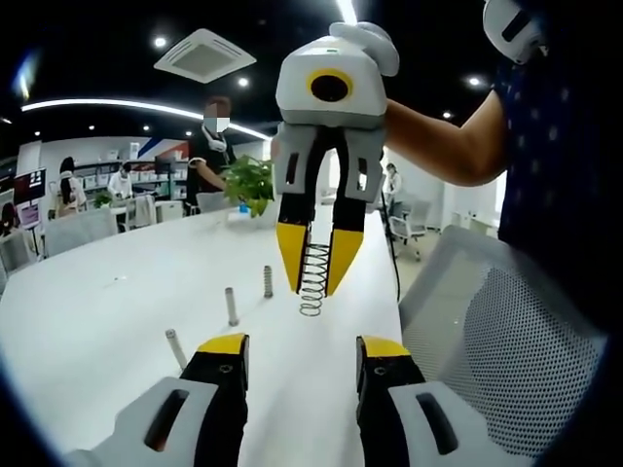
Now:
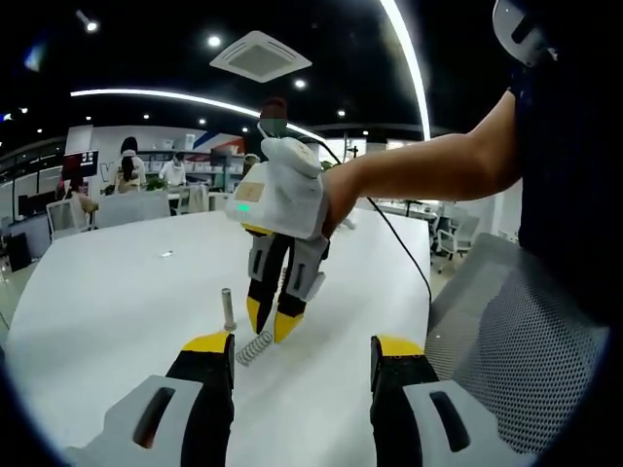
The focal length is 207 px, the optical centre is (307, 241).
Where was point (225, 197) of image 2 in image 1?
[171, 205]
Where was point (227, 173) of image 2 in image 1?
[172, 180]
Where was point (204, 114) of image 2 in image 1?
[148, 120]
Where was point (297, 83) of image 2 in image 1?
[240, 81]
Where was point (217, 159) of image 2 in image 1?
[161, 166]
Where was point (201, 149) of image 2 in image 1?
[145, 157]
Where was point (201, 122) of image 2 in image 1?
[145, 128]
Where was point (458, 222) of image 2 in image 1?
[409, 207]
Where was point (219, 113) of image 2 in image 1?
[163, 118]
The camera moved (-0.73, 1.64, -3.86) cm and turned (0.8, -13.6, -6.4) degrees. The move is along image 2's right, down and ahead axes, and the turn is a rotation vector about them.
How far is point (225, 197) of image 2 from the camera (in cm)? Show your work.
In image 1: (171, 205)
Lens distortion: too large to triangulate
Depth by eye ≈ 292.6 cm
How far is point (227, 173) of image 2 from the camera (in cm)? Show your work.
In image 1: (172, 180)
Lens distortion: too large to triangulate
Depth by eye ≈ 401.5 cm
